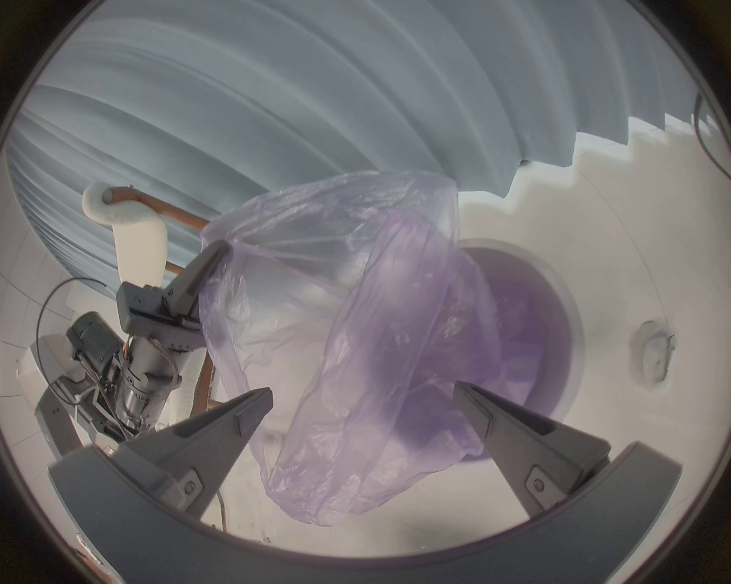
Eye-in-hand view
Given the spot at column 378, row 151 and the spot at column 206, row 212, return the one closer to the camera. spot at column 378, row 151
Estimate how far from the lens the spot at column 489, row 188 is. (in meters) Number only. 0.404
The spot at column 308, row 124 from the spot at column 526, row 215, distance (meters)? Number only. 0.544
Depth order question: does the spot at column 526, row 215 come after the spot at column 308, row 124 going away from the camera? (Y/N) Y
